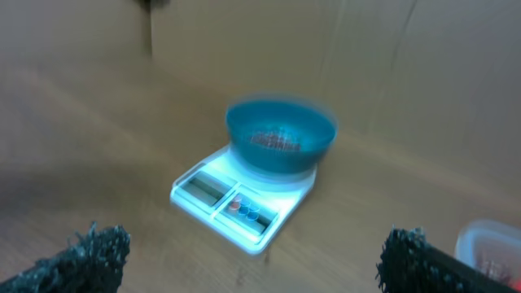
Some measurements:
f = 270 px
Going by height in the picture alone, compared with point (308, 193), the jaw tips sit lower.
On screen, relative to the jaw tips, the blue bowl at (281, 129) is higher.
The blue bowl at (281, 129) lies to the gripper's right.
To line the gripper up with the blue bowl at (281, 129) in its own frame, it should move 3.9 cm to the right and 10.1 cm down.
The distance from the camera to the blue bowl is 47.7 cm.
